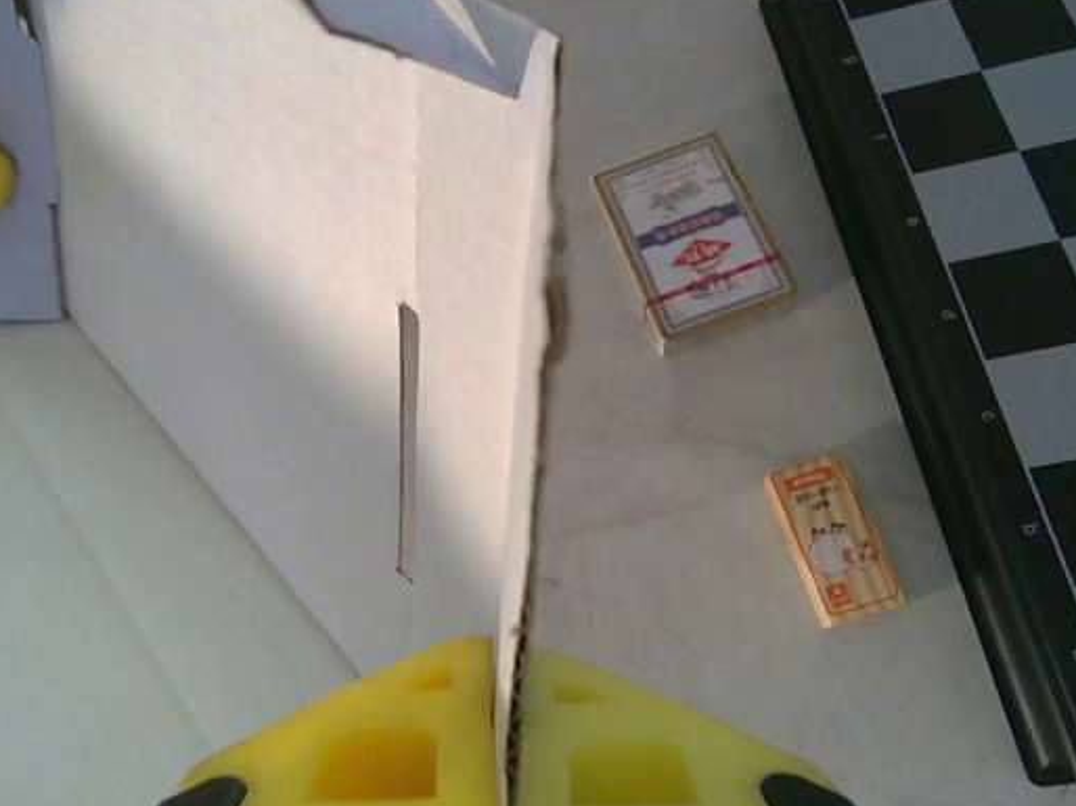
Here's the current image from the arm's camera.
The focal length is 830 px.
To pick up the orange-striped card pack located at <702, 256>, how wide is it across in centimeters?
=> 5.9
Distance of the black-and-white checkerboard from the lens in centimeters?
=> 33.4
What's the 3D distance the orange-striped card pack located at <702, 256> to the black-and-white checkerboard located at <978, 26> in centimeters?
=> 14.5
